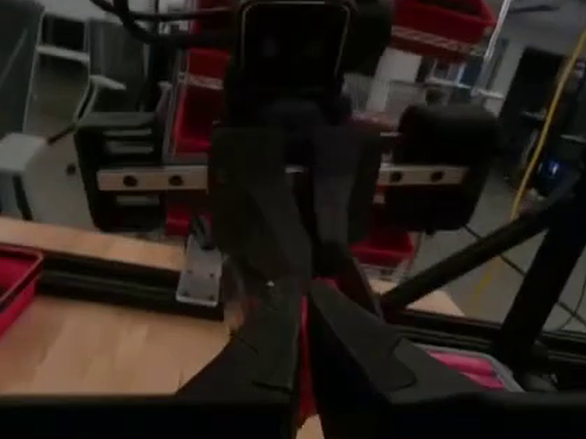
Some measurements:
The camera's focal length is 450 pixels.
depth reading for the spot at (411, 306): 26.6 inches.
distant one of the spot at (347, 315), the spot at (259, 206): The spot at (259, 206).
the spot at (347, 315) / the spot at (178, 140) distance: 70.0 inches.
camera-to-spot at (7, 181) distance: 40.6 inches.
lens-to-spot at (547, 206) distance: 21.2 inches.
